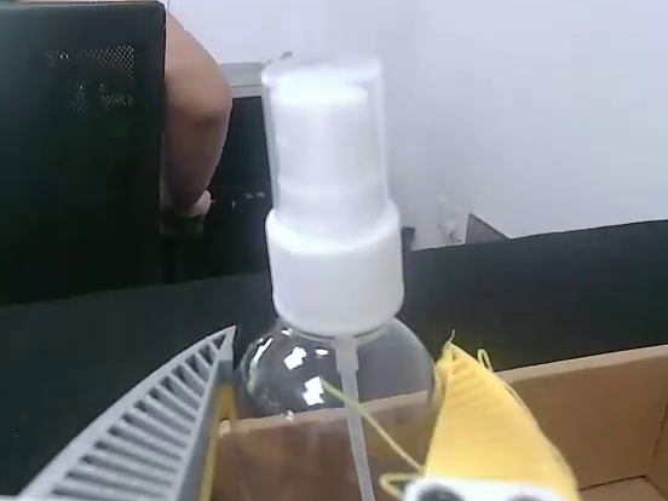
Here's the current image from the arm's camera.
**Question:** How do pixel 61,73 and pixel 598,178 compare, which is closer to the camera?
A) pixel 61,73 B) pixel 598,178
**Answer:** A)

**Question:** How do pixel 514,195 and pixel 76,340 compare, which is closer to the camera?
A) pixel 76,340 B) pixel 514,195
**Answer:** A)

**Question:** How do pixel 557,154 and pixel 49,264 compare, which is closer to the camera?
A) pixel 49,264 B) pixel 557,154
**Answer:** A)

**Question:** How far off is pixel 485,147 from whoever took this picture?
A) 0.67 meters B) 1.25 meters
**Answer:** B)

